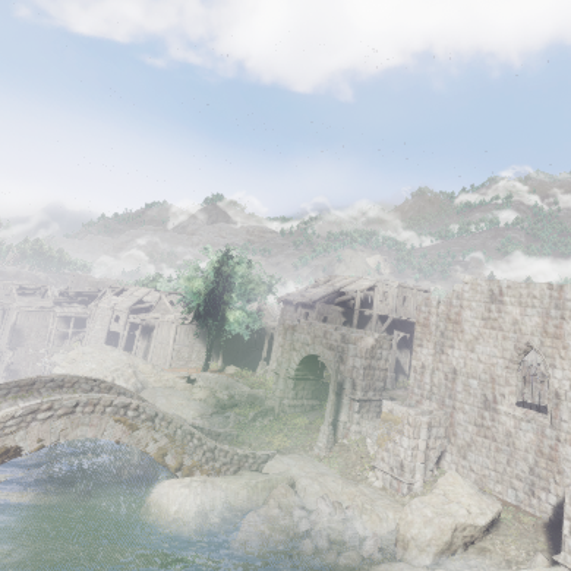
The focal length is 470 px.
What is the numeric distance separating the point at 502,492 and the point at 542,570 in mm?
5175

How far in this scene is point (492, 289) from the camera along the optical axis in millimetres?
22903

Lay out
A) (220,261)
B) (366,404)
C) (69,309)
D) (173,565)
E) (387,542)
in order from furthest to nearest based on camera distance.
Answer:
(69,309)
(220,261)
(366,404)
(387,542)
(173,565)

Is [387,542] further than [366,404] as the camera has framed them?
No

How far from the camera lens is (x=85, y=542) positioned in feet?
63.6

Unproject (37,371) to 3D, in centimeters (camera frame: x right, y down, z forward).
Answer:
(-2766, 929, 5601)

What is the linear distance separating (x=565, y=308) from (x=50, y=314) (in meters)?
73.7

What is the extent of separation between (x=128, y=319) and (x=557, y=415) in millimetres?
51122

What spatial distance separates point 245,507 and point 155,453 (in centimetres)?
458

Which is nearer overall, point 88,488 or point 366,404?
point 88,488

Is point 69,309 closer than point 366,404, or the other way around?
point 366,404

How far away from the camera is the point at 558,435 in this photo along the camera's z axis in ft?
65.5

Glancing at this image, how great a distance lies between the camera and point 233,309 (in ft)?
175

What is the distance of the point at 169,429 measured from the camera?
22282 mm

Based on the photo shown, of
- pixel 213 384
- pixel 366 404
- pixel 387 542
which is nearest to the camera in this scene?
pixel 387 542

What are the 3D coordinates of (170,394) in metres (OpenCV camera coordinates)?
(-8.47, 7.96, 37.01)

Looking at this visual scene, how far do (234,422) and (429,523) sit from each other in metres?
16.2

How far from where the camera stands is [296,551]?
63.4ft

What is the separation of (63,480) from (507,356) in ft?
71.8

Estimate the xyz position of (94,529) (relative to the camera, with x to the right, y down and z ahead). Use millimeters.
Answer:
(-7431, 9436, 20361)

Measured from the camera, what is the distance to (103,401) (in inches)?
798

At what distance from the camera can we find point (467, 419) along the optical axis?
23332 mm

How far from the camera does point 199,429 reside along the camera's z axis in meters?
27.7
